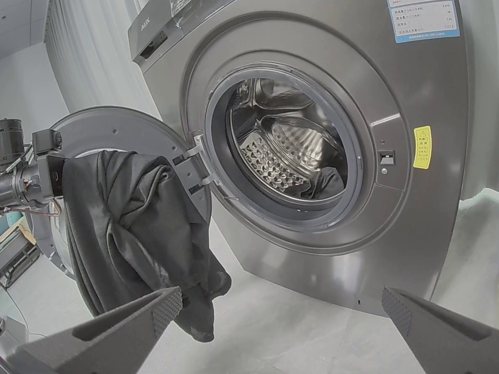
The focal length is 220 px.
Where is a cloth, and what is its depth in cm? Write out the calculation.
Pixel: (324, 183)
Edge pixels: (296, 197), (340, 175)
Size in the image = √((340 − 296)² + (197 − 175)²) = 49 px
Real size ≈ 12.4 cm
Distance = focal length × real size ÷ size in the image = 220 × 12.4 ÷ 49 = 55.7 cm
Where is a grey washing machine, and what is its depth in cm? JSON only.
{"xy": [302, 47], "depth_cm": 24.4}
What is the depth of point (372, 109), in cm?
24.5
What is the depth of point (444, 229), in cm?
26.3
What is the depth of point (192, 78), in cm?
37.2
